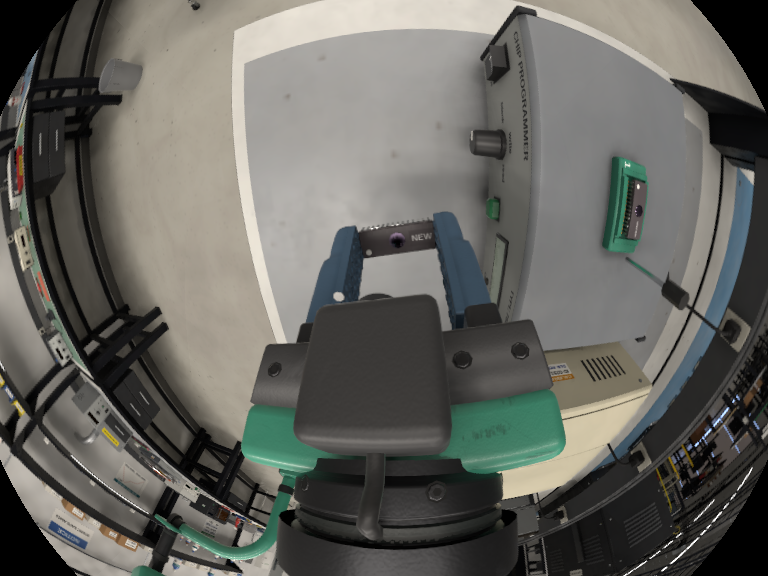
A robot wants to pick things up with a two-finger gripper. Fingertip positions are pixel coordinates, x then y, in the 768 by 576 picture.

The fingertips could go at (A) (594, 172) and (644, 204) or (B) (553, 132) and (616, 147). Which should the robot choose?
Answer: A

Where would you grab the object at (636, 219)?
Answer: [[592, 198], [652, 179]]

